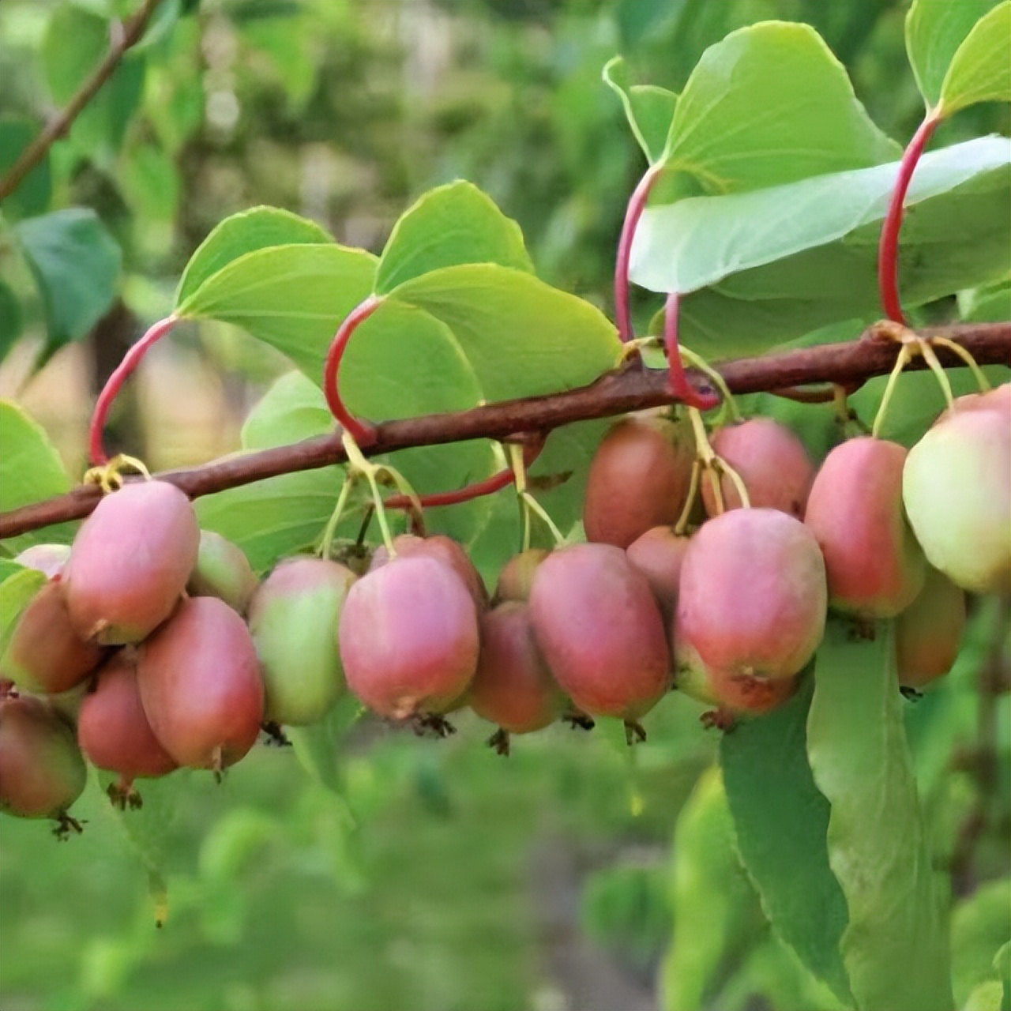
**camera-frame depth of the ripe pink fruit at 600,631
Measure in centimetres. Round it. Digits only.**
30

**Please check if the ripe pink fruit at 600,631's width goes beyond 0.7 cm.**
Yep

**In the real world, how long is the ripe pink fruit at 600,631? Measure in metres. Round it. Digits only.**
0.03

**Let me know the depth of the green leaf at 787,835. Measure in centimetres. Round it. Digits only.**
34

